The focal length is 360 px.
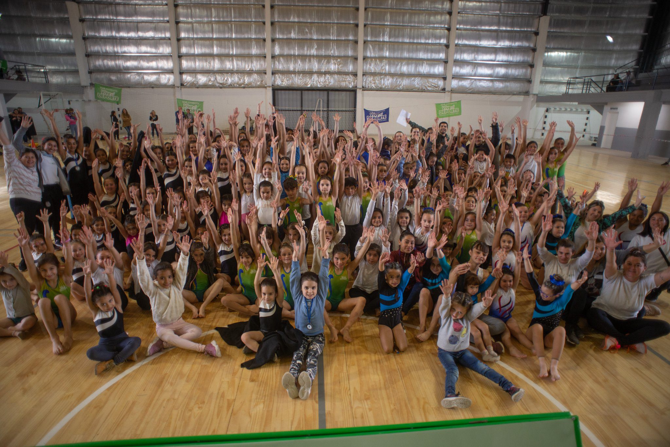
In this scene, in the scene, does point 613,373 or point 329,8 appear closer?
point 613,373

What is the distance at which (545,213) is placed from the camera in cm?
465

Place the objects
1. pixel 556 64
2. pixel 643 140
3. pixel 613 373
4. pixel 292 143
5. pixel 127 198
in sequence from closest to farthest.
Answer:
pixel 613 373
pixel 127 198
pixel 292 143
pixel 643 140
pixel 556 64

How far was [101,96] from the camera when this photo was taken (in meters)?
9.75

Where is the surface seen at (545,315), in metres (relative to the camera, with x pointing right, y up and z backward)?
(2.14, -0.93, -3.65)

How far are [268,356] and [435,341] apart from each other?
176 centimetres

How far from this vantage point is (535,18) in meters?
18.1

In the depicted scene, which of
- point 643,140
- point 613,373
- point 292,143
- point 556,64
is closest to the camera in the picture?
point 613,373

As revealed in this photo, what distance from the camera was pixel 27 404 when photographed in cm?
292

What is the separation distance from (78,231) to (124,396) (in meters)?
2.30

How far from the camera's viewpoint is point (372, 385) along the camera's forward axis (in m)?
3.23

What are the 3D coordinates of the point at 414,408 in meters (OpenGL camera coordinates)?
(0.65, -1.53, -2.97)

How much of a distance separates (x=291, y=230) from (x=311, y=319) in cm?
125

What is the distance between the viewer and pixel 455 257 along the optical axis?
4973 mm

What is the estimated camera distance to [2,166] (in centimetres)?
1257

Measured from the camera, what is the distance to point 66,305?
3.70 metres

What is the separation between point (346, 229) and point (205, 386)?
8.76 feet

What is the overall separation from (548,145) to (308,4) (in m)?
14.7

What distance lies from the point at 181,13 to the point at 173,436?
64.3ft

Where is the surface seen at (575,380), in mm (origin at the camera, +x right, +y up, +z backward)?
(2213, -1447, -3312)

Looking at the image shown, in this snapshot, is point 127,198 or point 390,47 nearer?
point 127,198

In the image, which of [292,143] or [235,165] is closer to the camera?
[235,165]

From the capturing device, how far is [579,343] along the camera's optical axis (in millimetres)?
3867
